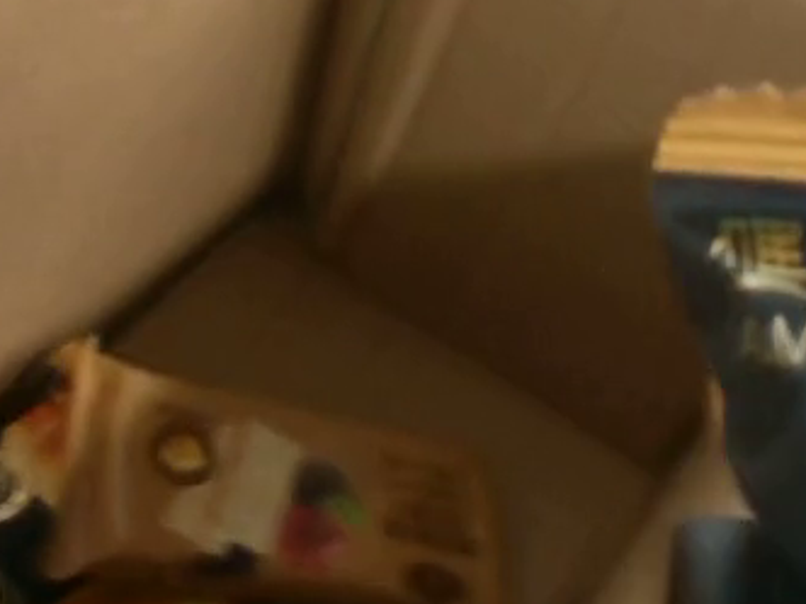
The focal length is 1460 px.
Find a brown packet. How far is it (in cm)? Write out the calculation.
Position in the image: (222, 493)
Opposite edges: (81, 463), (502, 572)
Size in the image = √((502 − 81)² + (572 − 463)²) = 435 px
Physical size ≈ 12.7 cm
Distance = focal length × physical size / size in the image = 1460 × 12.7 / 435 = 42.6 cm
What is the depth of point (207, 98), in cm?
42.7
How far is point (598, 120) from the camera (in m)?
0.421
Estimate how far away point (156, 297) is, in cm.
48.2
